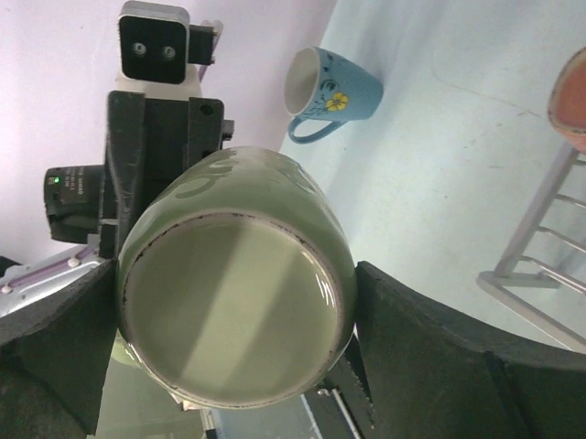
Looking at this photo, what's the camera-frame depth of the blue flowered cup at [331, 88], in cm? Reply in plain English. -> 44.2 centimeters.
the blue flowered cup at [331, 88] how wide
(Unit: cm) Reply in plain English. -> Just about 11.9 centimeters.
